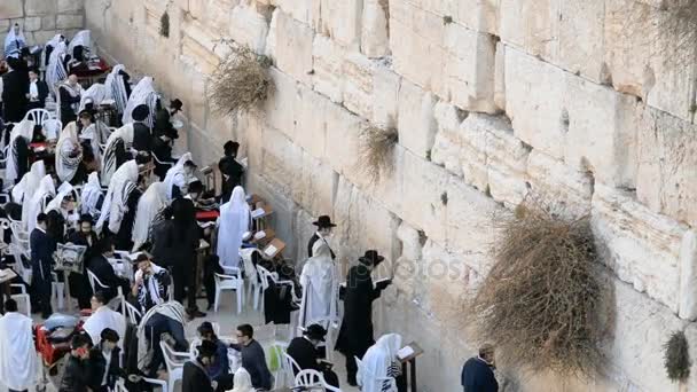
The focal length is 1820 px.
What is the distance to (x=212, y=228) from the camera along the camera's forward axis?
17641 mm

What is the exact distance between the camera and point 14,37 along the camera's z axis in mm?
24500

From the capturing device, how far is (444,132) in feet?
48.7

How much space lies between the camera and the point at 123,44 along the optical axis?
2392 cm

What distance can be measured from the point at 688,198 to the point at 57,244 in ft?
22.9

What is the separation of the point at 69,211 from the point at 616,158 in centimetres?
697

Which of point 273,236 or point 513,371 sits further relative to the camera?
point 273,236

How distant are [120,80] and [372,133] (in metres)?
6.69

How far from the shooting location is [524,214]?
13266 mm

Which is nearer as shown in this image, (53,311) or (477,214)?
(477,214)

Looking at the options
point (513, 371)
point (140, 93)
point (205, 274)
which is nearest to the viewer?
point (513, 371)

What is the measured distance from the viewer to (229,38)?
19766mm

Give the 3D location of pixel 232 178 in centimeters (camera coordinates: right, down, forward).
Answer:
(-119, -18, 1859)

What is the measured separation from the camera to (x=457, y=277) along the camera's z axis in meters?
14.8

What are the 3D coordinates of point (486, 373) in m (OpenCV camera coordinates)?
(1.02, 1.31, 13.45)

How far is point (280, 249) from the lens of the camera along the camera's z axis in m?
16.8

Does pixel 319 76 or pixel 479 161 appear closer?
pixel 479 161

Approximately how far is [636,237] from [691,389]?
1100mm

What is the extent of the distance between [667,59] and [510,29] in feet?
6.89

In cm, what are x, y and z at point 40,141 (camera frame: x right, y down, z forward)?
(-340, -60, 2011)

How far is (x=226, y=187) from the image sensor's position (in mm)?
18516

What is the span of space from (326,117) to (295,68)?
0.96 m

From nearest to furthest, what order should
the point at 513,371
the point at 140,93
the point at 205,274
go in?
the point at 513,371
the point at 205,274
the point at 140,93
